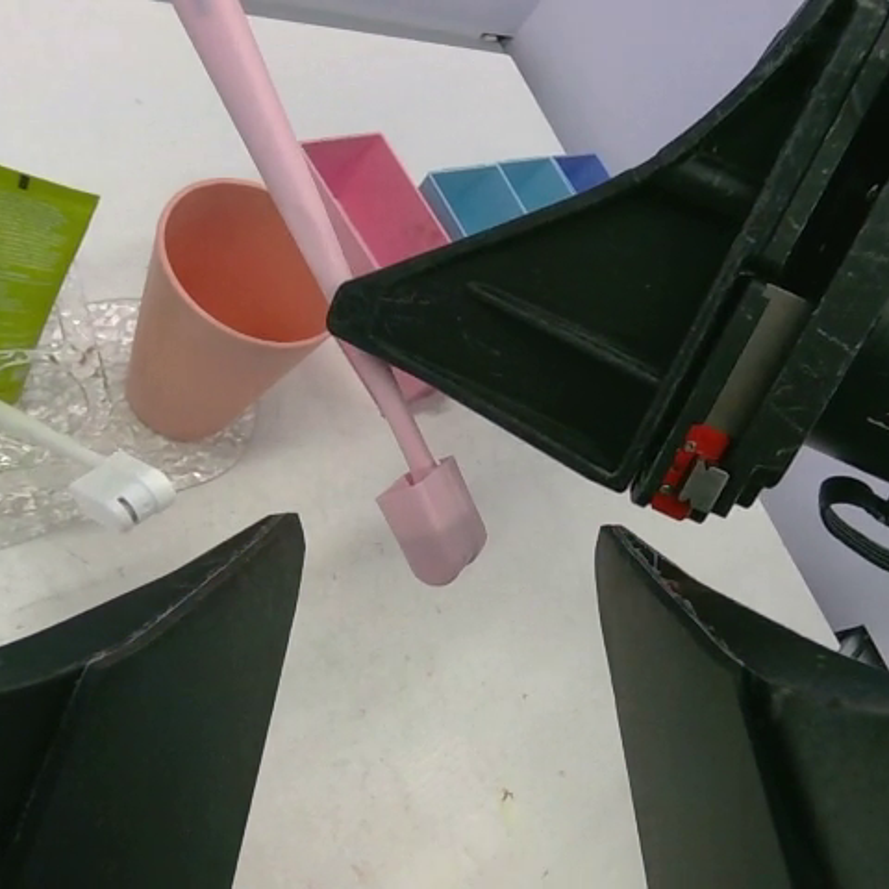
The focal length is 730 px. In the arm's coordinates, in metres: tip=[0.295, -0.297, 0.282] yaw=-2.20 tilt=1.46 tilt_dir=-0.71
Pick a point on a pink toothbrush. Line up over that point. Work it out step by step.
Pink toothbrush: at (430, 510)
Where the gripper would land: (133, 727)
Offset right in the image ≈ 0.012 m
Offset up in the image ≈ 0.020 m
Image right, in the arm's axes = (cos(yaw), sin(yaw)) = (cos(-2.20), sin(-2.20)) = (-0.589, -0.808)
Image up, in the arm's axes = (-sin(yaw), cos(yaw)) = (0.808, -0.589)
Move = offset right × image right + offset up × image up = 0.012 × (-0.589, -0.808) + 0.020 × (0.808, -0.589) = (0.009, -0.021) m
New position = tip + move = (0.295, -0.297) + (0.009, -0.021) = (0.304, -0.318) m
Length of the move = √(0.009² + (-0.021)²) = 0.023 m
Lined up before moving (within 0.02 m)? 0.023 ≥ 0.02, so no
